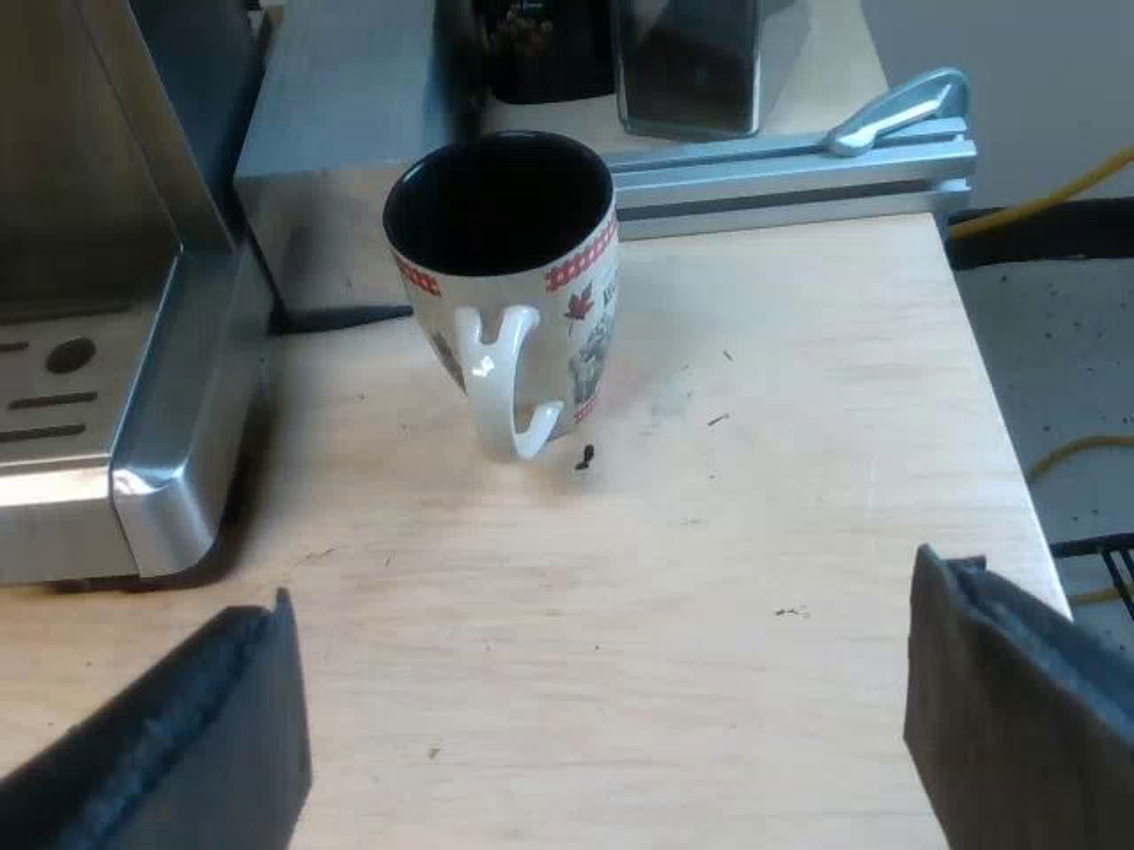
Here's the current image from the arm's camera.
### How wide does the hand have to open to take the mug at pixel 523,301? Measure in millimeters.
approximately 75 mm

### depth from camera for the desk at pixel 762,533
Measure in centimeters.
approximately 40.3 cm

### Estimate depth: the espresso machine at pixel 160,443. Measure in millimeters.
approximately 382 mm

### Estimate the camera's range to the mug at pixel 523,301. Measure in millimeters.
approximately 362 mm

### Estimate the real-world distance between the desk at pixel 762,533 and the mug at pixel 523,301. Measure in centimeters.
approximately 12.6 cm

